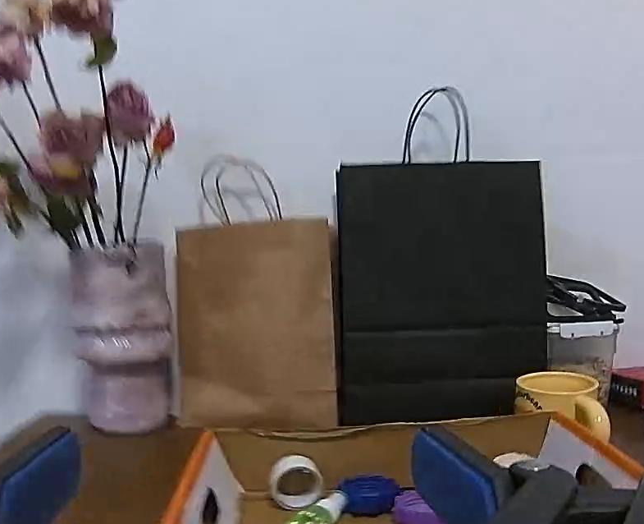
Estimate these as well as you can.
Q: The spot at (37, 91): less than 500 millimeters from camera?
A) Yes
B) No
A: B
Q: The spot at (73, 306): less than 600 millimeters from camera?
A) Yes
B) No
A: B
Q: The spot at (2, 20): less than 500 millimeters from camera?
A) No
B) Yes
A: A
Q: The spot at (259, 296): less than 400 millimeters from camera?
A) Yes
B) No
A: B
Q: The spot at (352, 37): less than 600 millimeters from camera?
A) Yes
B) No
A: B
